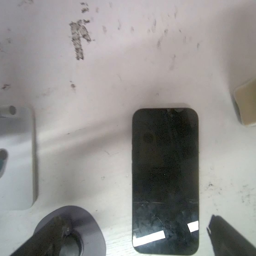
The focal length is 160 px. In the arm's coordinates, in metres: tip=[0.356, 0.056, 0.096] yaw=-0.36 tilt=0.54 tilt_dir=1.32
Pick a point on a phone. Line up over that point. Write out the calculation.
Phone: at (164, 181)
Going straight down, the gripper lands at: (140, 189)
Gap right in the image ≈ 0.026 m
Gap up in the image ≈ 0.009 m
Image right, in the arm's axes = (cos(yaw), sin(yaw)) = (cos(-0.36), sin(-0.36)) = (0.936, -0.352)
Image up, in the arm's axes = (-sin(yaw), cos(yaw)) = (0.352, 0.936)
Move = gap right * image right + gap up * image up = 0.026 * (0.936, -0.352) + 0.009 * (0.352, 0.936) = (0.028, -0.001) m
New position = tip + move = (0.356, 0.056) + (0.028, -0.001) = (0.384, 0.055) m
Length of the move = sqrt(0.028^2 + (-0.001)^2) = 0.028 m
Lined up to begin with (within 0.02 m)? 0.028 >= 0.02, so no
